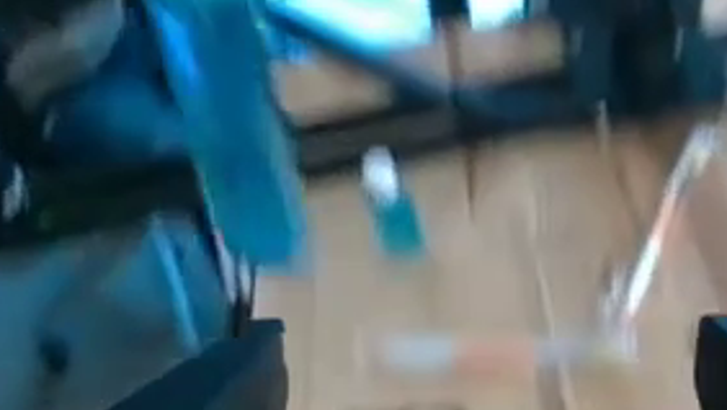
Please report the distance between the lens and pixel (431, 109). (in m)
That's 0.765 m.
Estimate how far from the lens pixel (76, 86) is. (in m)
The camera is 1.439 m from pixel (76, 86).
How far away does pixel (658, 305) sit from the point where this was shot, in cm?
Close to 57.9 cm.
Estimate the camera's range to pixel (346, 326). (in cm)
64.6 cm.
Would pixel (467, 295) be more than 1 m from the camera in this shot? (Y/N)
N
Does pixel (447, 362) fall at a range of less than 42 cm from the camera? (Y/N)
N
